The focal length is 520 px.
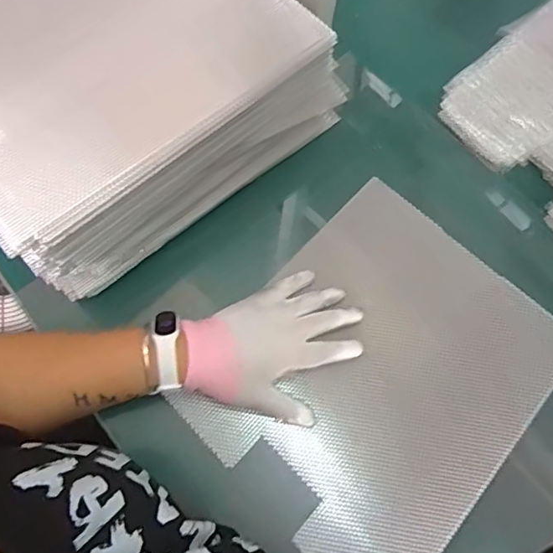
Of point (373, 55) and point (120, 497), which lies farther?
point (373, 55)

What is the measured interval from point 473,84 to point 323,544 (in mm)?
484

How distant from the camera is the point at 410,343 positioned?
22.24 inches

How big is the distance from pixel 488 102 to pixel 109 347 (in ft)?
1.53

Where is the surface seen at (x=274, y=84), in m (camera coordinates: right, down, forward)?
(-0.002, -0.181, 0.466)

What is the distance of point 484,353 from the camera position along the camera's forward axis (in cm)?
55.0

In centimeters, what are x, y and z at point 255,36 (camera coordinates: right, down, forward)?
(-2.3, -26.0, 52.9)

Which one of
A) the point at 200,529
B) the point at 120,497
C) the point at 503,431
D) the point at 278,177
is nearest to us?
the point at 120,497

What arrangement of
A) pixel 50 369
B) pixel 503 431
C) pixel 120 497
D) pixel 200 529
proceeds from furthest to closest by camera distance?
pixel 503 431 → pixel 50 369 → pixel 200 529 → pixel 120 497

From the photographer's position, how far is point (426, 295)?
1.859 ft

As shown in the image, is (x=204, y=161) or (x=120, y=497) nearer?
(x=120, y=497)

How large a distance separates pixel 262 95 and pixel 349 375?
0.30m

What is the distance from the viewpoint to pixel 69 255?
44.9cm

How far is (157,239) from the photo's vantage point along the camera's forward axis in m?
0.53

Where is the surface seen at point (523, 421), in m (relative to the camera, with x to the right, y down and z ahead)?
(0.233, 0.134, 0.523)

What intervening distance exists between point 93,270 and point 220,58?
260mm

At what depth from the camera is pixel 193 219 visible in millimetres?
552

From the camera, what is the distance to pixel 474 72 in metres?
0.57

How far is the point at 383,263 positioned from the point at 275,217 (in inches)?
18.08

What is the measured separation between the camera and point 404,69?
0.68 meters

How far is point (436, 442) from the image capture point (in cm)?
53.6

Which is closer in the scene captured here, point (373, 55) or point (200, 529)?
point (200, 529)

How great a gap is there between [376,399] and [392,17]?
0.51m
